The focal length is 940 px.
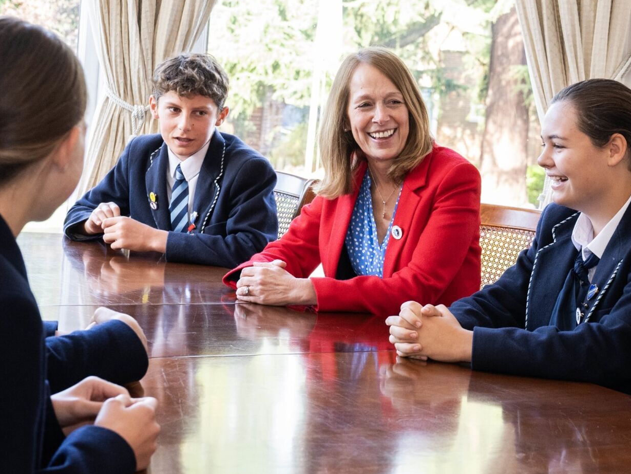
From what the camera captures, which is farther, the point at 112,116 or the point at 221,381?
the point at 112,116

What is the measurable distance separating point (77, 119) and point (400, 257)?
139 centimetres

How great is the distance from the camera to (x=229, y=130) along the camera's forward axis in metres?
4.45

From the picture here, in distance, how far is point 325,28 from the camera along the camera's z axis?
4394 mm

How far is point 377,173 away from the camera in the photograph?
251 cm

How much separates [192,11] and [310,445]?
303 centimetres

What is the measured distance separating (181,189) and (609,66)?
202 cm

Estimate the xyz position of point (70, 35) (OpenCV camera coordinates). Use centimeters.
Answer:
(-104, -86, 411)

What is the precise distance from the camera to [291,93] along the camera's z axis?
4.44 meters

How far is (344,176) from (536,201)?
2150mm

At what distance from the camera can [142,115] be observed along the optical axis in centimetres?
389

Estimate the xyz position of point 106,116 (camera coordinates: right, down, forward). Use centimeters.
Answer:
(-86, -49, 394)

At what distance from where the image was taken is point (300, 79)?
4.43m

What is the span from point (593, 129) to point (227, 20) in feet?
8.90

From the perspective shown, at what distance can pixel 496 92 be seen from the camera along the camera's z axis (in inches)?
173

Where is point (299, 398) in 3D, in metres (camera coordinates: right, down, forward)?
(-0.02, 0.24, 1.41)

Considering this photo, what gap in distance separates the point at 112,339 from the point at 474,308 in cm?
88

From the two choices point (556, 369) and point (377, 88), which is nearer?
point (556, 369)

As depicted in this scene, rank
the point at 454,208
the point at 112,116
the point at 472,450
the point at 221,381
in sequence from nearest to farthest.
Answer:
the point at 472,450 → the point at 221,381 → the point at 454,208 → the point at 112,116

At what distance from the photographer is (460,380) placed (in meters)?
1.58

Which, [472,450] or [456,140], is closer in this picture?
[472,450]

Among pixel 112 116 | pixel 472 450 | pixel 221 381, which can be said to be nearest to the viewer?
pixel 472 450

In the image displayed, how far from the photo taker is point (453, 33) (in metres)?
4.40
